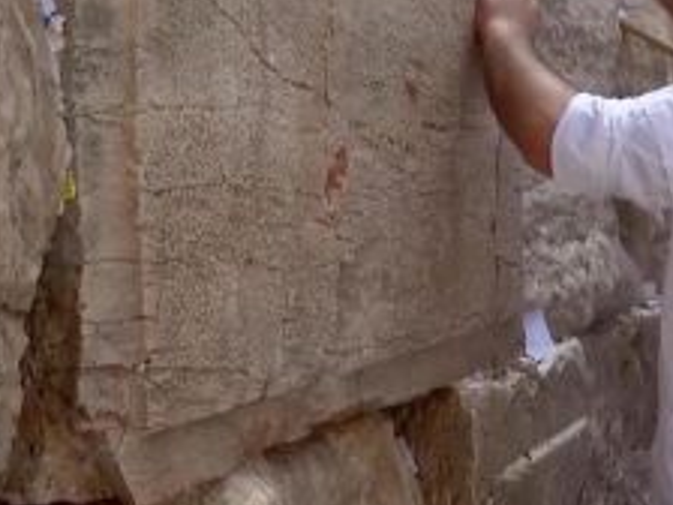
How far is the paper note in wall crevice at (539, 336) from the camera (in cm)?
255.7
